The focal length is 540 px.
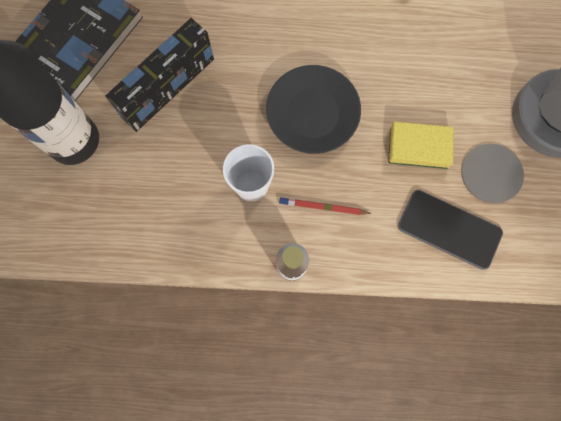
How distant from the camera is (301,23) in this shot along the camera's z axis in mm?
933

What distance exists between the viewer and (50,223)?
855mm

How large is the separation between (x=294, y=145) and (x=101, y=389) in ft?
3.394

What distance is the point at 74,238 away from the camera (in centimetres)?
84.9

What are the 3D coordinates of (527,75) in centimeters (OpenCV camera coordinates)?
(41.9, -22.9, 91.1)

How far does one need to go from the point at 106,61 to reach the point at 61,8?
11.9 cm

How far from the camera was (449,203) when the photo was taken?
85.4cm

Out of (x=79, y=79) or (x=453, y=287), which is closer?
(x=453, y=287)

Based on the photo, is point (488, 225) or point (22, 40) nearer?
point (488, 225)

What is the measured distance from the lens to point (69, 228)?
0.853 metres

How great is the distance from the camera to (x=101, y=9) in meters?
0.915

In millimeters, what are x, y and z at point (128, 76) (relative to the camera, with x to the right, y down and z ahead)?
(-230, -202, 815)

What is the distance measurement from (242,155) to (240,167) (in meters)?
0.035

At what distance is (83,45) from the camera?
35.45 inches

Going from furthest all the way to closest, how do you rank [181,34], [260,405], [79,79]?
[260,405] > [79,79] > [181,34]

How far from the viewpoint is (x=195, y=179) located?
871 millimetres

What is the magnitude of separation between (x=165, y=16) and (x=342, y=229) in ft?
1.579
